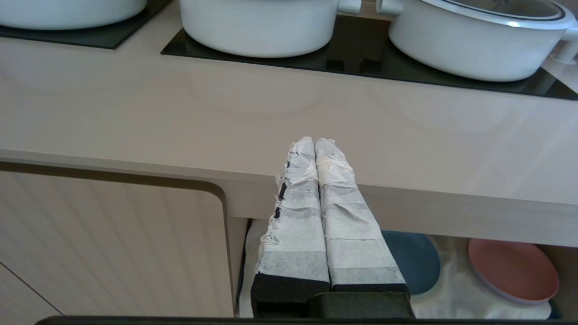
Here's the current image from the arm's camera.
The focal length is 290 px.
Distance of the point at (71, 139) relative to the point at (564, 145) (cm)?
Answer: 68.6 centimetres
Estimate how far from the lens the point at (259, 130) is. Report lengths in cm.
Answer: 39.4 centimetres
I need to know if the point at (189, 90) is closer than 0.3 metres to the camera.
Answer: no
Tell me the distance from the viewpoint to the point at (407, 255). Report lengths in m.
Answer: 0.758 metres
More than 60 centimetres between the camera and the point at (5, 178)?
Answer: no
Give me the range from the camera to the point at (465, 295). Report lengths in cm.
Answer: 69.8 centimetres
